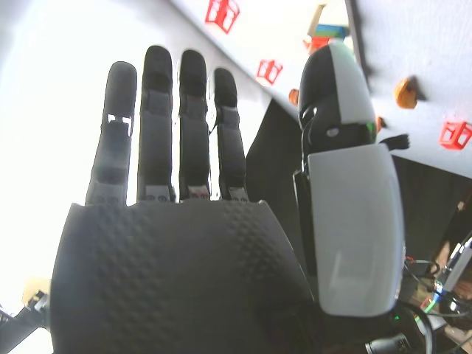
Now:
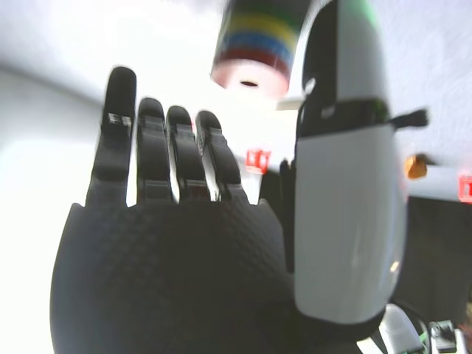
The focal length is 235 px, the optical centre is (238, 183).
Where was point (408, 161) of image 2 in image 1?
[400, 84]
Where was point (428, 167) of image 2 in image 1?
[417, 100]
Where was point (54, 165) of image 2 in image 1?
[85, 26]
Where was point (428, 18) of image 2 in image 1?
out of view
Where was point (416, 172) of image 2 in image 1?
[405, 99]
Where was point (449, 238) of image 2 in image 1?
[424, 213]
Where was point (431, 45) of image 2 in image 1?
out of view
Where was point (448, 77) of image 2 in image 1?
out of view
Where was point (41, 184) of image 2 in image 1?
[71, 40]
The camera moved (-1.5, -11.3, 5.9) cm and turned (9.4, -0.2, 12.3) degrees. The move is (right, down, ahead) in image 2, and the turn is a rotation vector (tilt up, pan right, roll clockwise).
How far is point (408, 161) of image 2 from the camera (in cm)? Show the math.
Same point in image 1: (400, 84)
Lens distortion: too large to triangulate
Depth by eye ~ 31.4 cm
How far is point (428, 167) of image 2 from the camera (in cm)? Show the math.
Same point in image 1: (417, 100)
Lens distortion: too large to triangulate
Depth by eye ~ 36.3 cm
